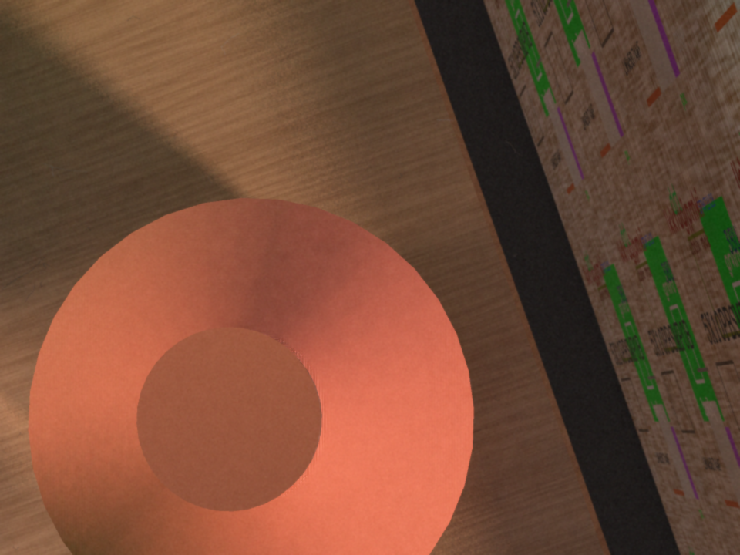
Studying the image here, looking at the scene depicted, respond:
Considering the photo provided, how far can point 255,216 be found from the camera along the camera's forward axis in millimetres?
443

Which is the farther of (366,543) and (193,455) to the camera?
(366,543)

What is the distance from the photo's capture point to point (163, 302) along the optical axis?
0.416 meters

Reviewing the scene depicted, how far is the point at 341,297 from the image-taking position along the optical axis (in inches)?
16.63

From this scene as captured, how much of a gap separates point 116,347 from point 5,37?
291mm

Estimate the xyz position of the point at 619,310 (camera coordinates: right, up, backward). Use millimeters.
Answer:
(138, -18, -1262)

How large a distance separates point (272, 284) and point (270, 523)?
4.4 centimetres

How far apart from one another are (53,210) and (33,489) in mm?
84

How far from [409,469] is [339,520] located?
0.066ft

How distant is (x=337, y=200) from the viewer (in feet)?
2.248

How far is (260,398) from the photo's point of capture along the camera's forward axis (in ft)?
1.217

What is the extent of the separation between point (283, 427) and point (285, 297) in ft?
0.152

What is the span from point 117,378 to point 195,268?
2.7 centimetres

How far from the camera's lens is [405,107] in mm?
687

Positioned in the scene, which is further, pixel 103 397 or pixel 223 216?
pixel 223 216

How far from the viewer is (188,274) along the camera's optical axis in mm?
422

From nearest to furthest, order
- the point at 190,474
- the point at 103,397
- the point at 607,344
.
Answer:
the point at 190,474 < the point at 103,397 < the point at 607,344

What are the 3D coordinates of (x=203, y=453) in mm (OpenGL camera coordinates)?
(-27, -29, -370)

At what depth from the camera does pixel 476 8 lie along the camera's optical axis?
4.565 ft

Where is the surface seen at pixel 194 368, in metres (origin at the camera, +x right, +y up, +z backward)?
(-0.029, -0.015, -0.371)

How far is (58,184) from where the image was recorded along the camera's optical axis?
685mm

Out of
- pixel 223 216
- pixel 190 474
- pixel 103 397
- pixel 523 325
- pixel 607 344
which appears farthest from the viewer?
pixel 607 344
